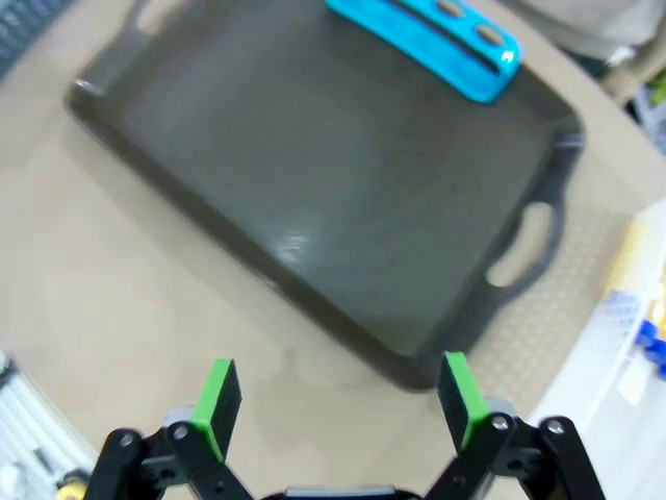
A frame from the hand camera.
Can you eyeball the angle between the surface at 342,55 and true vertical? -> 89 degrees
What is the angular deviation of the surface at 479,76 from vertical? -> 31 degrees
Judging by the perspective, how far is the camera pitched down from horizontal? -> 81 degrees
